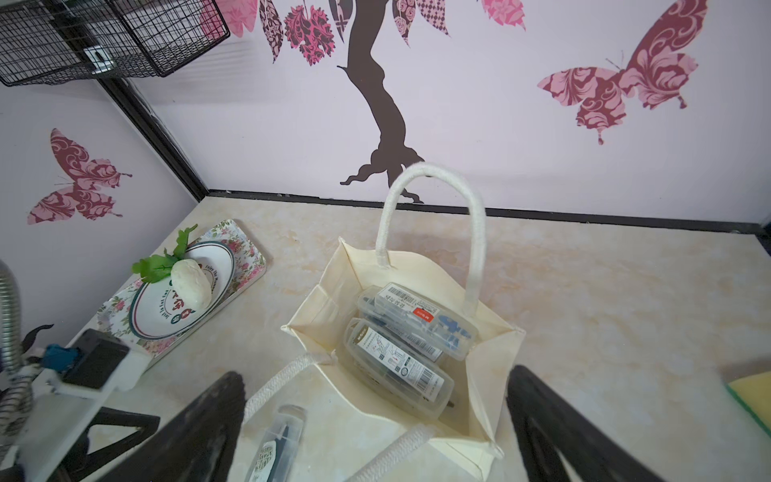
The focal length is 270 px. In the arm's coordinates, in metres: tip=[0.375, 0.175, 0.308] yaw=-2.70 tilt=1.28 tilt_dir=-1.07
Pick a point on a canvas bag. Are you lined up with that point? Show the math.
Canvas bag: pixel (493, 346)
Where the gripper would land, going straight down: below the image
Gap right in the image ≈ 0.074 m
Gap up in the image ≈ 0.075 m
Image right, in the arm's axes = (cos(yaw), sin(yaw)) = (cos(-2.70), sin(-2.70)) = (-0.904, -0.427)
Image up, in the arm's axes = (-sin(yaw), cos(yaw)) = (0.427, -0.904)
Move = gap right × image right + gap up × image up = 0.074 × (-0.904, -0.427) + 0.075 × (0.427, -0.904) = (-0.035, -0.099) m
New position = tip + move = (0.375, 0.175) + (-0.035, -0.099) = (0.340, 0.076) m
Length of the move = √((-0.035)² + (-0.099)²) = 0.105 m
Lined up (within 0.02 m)? 0.105 ≥ 0.02, so no
